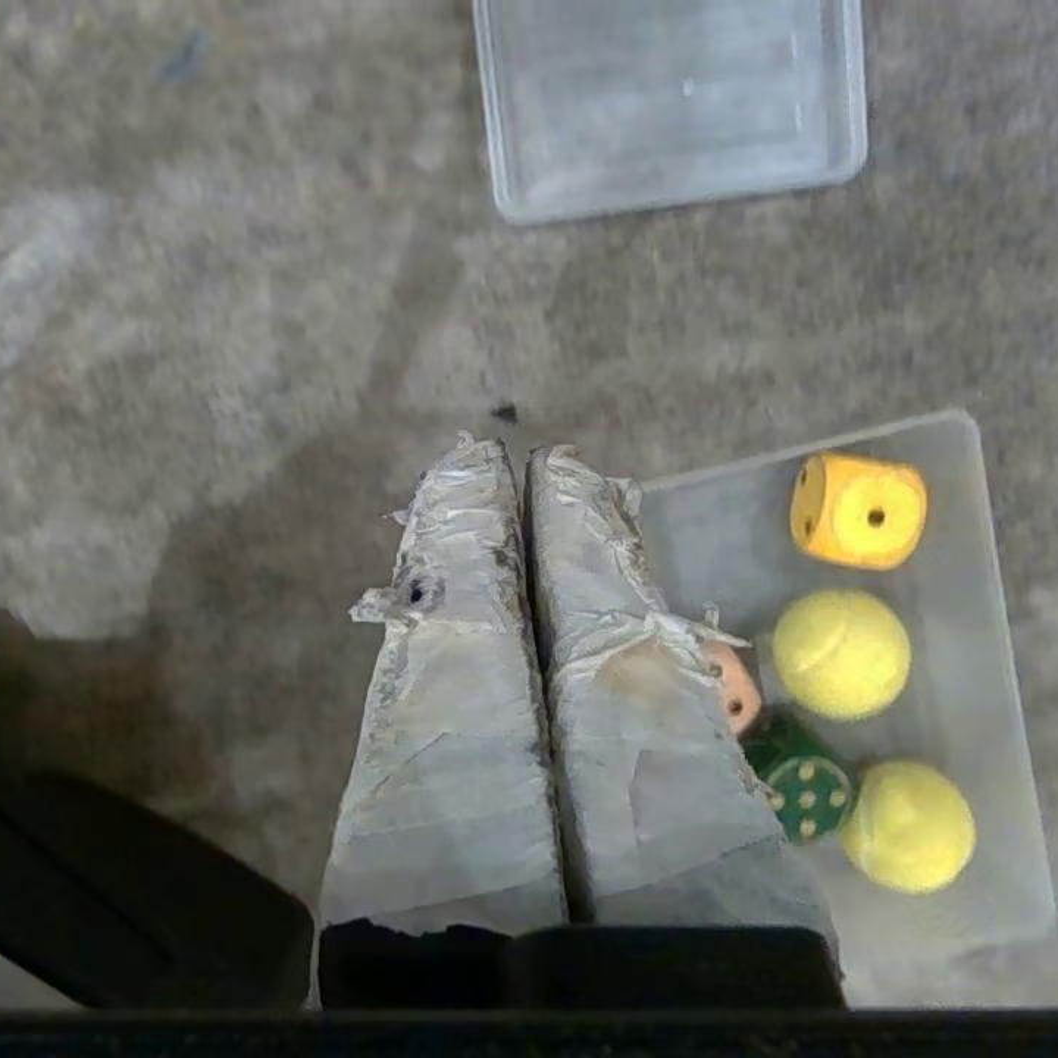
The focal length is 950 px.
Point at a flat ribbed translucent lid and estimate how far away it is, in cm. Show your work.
Pixel: (670, 100)
Edge pixels: (485, 112), (866, 112)
Size in pixels = 866 - 485 = 381 px
Real size: about 19.1 cm
Distance = focal length * real size / size in pixels = 950 * 19.1 / 381 = 47.6 cm
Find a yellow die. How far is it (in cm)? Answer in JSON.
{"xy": [860, 510], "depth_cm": 45.1}
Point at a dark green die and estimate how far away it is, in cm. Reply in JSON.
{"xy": [803, 786], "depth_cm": 47.9}
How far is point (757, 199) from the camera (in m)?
0.482
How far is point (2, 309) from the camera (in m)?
0.512
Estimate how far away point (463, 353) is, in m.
0.503
